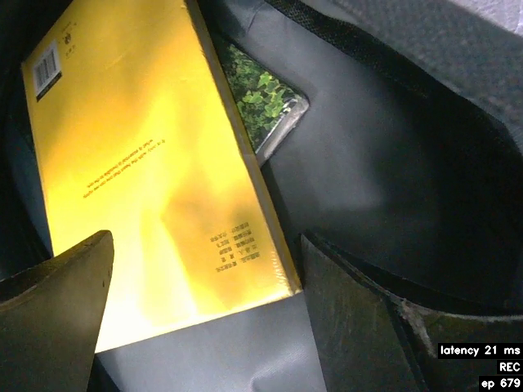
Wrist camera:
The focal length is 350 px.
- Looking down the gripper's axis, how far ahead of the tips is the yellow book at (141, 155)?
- about 3.5 centimetres
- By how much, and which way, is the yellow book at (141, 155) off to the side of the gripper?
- left by 2.9 centimetres
